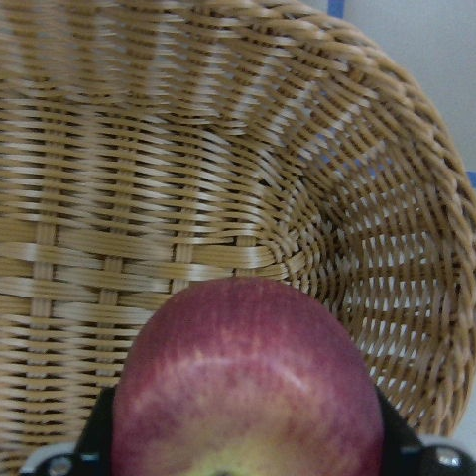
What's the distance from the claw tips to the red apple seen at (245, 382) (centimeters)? Distance is 5.7cm.
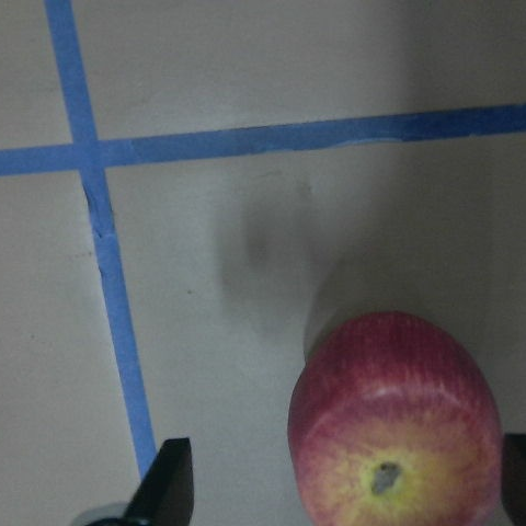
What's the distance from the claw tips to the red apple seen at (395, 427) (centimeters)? Distance is 1.7cm.
